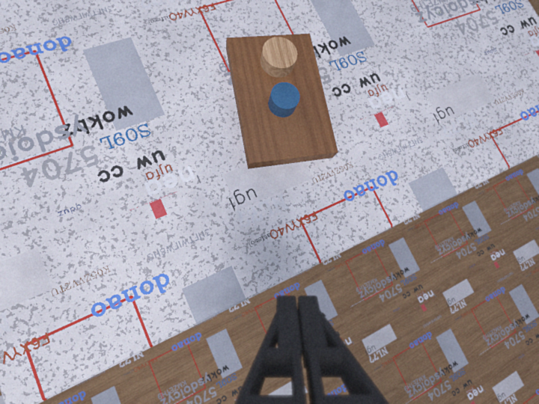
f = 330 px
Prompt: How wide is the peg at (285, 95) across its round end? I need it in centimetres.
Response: 3

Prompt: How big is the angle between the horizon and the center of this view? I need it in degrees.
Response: 74

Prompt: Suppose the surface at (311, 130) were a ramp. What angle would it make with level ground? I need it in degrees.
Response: 0

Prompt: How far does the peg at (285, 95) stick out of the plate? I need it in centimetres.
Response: 2

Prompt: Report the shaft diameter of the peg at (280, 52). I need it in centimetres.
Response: 4

